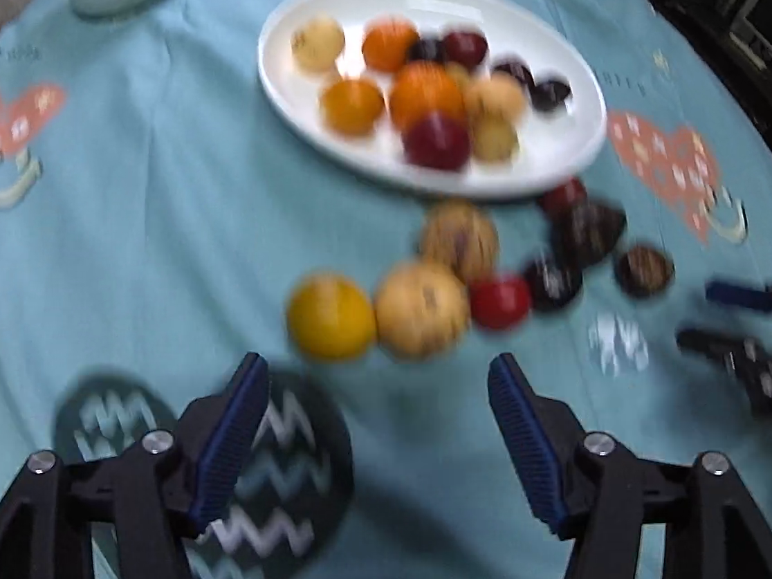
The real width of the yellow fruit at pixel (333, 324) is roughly 3.7 cm.
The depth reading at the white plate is 27.1 cm.
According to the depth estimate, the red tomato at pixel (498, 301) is 19.6 cm from the camera.
